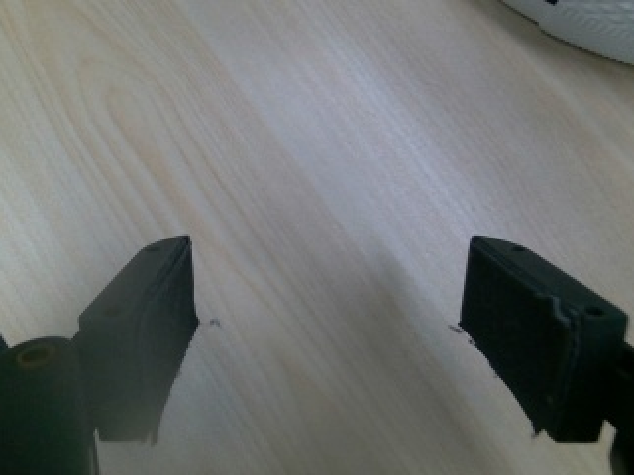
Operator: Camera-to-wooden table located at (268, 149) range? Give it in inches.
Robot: 5.4 inches
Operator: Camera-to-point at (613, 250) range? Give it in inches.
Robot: 5.5 inches
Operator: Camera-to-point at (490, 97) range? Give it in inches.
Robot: 5.5 inches
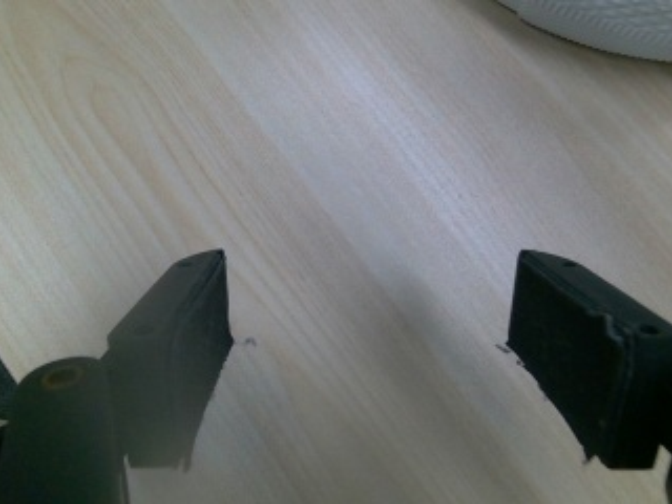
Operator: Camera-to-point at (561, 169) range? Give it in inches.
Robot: 5.7 inches
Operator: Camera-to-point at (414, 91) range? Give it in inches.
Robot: 5.8 inches
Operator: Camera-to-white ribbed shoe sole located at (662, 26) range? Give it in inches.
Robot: 5.0 inches
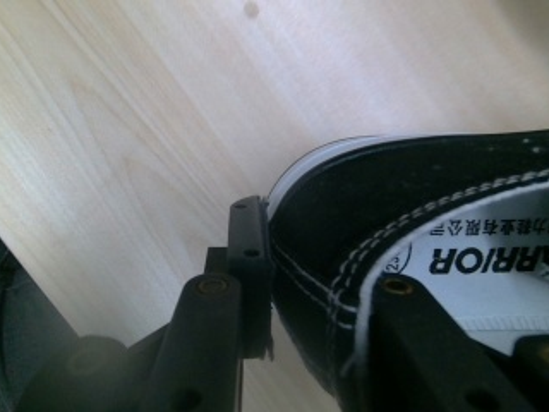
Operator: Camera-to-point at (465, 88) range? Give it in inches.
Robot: 6.3 inches
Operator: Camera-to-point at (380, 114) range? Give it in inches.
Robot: 6.3 inches
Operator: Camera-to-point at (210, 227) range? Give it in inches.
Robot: 6.5 inches
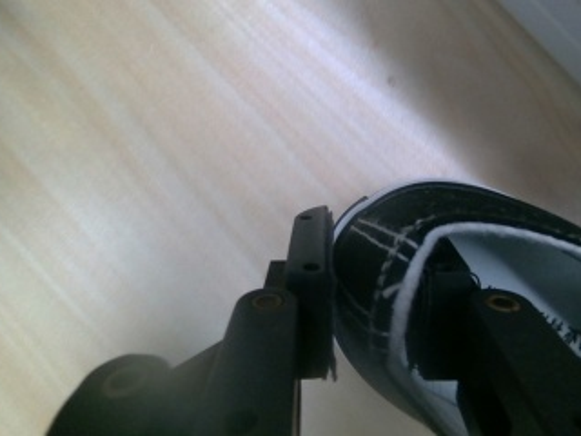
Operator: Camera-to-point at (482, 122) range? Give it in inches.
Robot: 5.3 inches
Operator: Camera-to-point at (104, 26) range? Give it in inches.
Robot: 6.3 inches
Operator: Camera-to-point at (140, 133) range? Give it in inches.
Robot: 6.2 inches
